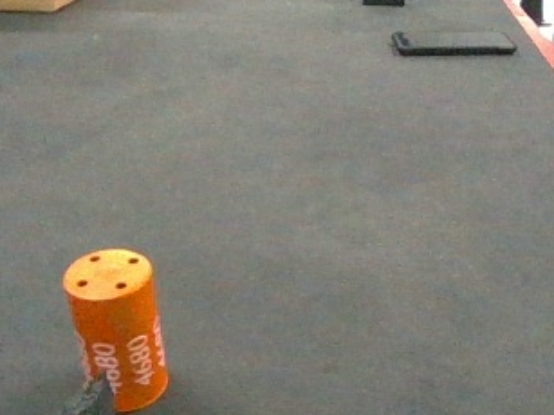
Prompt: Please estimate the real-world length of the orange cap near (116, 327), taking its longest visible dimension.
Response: It measures roughly 0.091 m.

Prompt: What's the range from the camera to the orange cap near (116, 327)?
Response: 0.370 m or so.

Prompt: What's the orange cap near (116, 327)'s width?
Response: roughly 0.040 m

